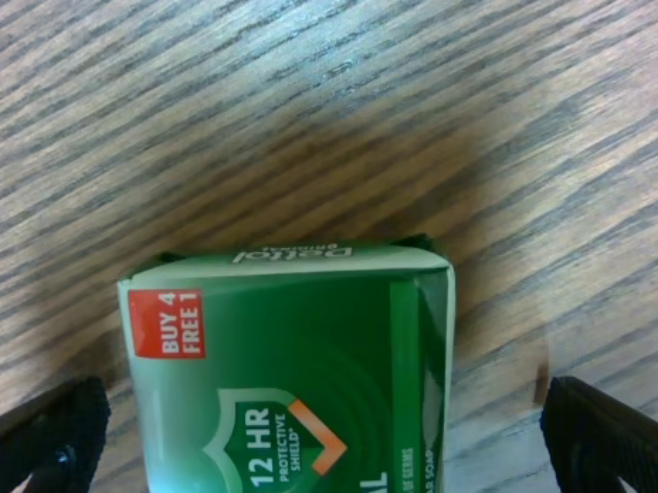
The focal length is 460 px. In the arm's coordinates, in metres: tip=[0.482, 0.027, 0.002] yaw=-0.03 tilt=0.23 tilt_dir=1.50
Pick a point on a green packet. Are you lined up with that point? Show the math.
Green packet: pixel (288, 337)
Spot straight below the gripper: (316, 404)
Error right in the image ≈ -0.005 m
Error up in the image ≈ 0.022 m
Image right, in the arm's axes = (cos(yaw), sin(yaw)) = (cos(-0.03), sin(-0.03)) = (1.000, -0.030)
Image up, in the arm's axes = (-sin(yaw), cos(yaw)) = (0.030, 1.000)
Move = error right * image right + error up * image up = -0.005 * (1.000, -0.030) + 0.022 * (0.030, 1.000) = (-0.004, 0.022) m
Goal = tip + move = (0.482, 0.027) + (-0.004, 0.022) = (0.478, 0.049) m
Length of the move = sqrt((-0.004)^2 + 0.022^2) = 0.022 m
Lined up (within 0.02 m)? 0.022 >= 0.02, so no
